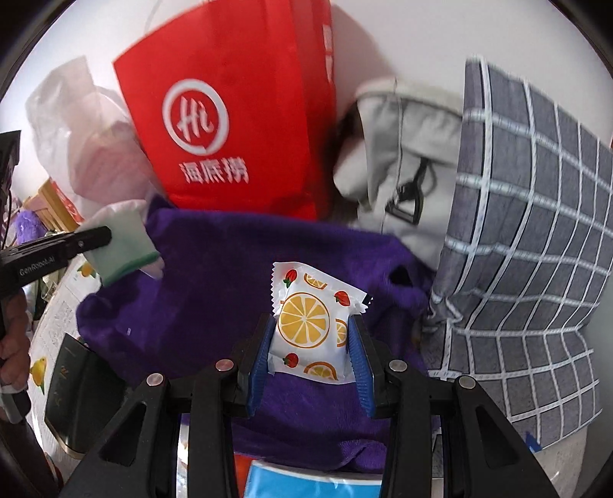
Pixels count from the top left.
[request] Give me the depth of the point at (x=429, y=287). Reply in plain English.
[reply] The camera is separated from the point at (x=429, y=287) by 179 mm.
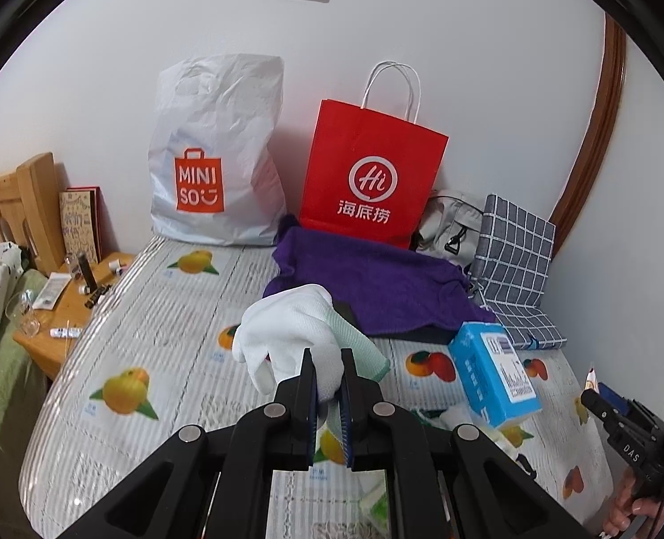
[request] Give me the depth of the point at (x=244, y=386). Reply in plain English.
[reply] The camera is separated from the point at (x=244, y=386) by 267 mm.
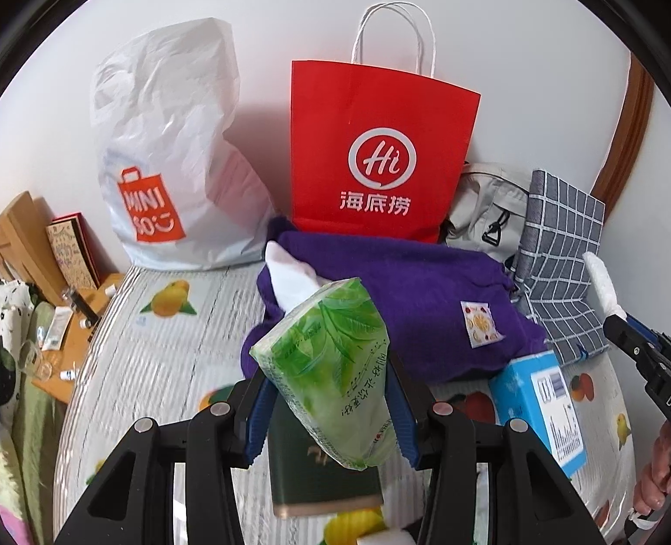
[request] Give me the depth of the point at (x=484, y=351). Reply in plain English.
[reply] The camera is separated from the point at (x=484, y=351) by 288 mm.
